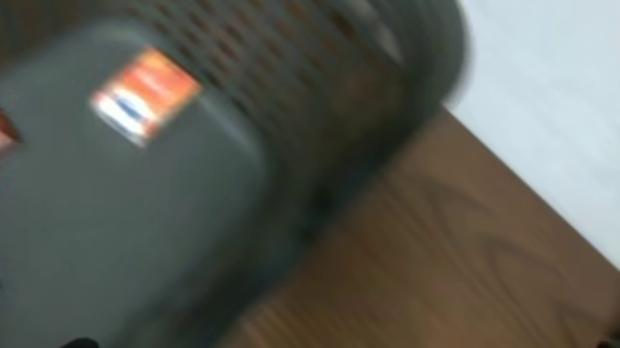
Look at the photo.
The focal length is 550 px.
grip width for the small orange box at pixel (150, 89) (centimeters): 8
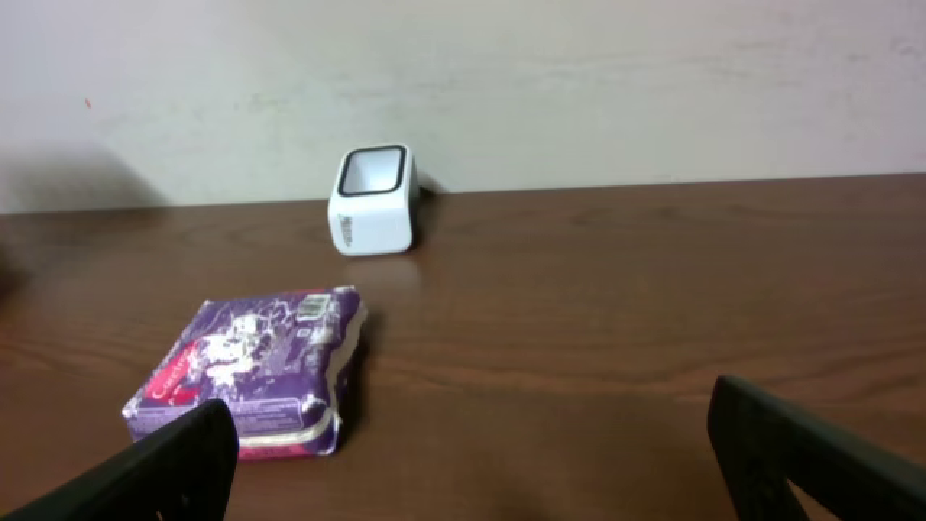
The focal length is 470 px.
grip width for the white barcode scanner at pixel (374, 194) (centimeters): 9
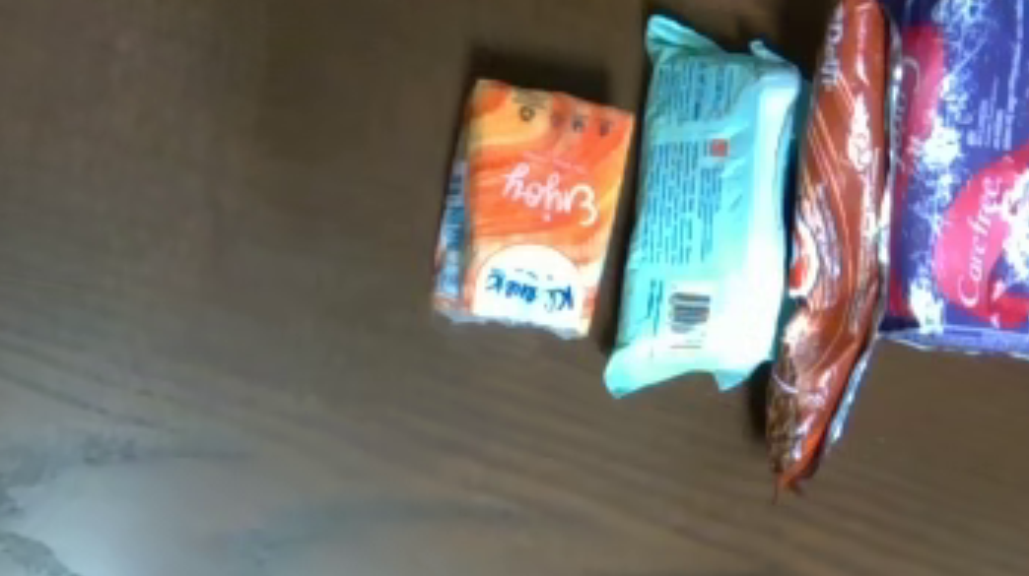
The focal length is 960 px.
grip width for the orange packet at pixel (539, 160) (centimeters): 5
